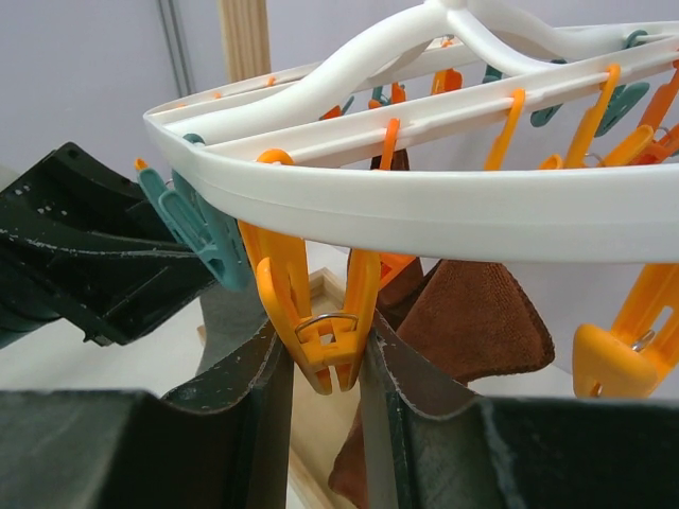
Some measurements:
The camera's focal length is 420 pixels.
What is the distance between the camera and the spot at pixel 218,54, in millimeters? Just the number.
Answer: 776
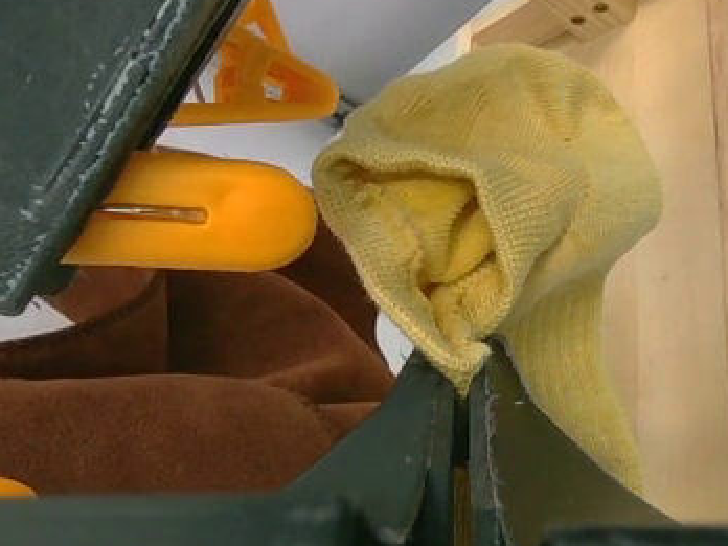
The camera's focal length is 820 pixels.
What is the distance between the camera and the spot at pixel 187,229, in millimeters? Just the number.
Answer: 110
